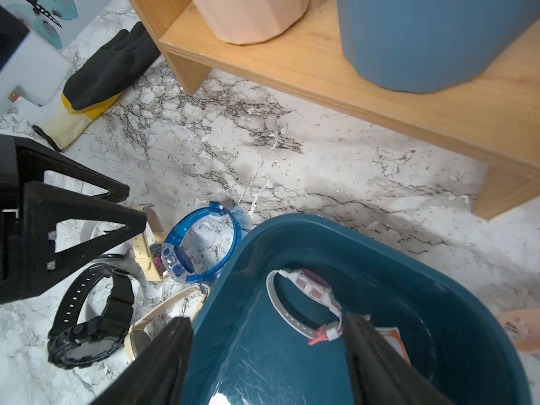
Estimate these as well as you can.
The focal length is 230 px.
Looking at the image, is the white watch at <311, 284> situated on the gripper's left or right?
right

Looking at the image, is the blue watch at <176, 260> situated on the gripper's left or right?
left

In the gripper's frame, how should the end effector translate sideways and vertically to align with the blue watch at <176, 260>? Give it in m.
The in-plane displacement from the gripper axis to the blue watch at <176, 260> amounts to 0.077 meters to the left and 0.050 meters down.

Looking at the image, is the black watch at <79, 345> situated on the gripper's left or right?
left

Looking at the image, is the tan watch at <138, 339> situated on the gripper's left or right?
left

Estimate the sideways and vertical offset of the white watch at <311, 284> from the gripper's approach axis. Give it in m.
To line the gripper up with the white watch at <311, 284> in its own frame, it should move 0.038 meters to the right and 0.042 meters down.

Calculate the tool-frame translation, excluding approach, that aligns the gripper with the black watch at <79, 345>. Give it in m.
Go 0.148 meters to the left and 0.092 meters down.

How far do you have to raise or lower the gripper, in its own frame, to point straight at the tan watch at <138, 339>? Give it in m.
For the arm to point straight at the tan watch at <138, 339>, its up/down shift in the gripper frame is 0.102 meters down.

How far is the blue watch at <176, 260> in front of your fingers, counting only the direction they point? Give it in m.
Still 0.099 meters.

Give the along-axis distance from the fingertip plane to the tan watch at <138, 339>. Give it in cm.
Something like 6.4 centimeters.

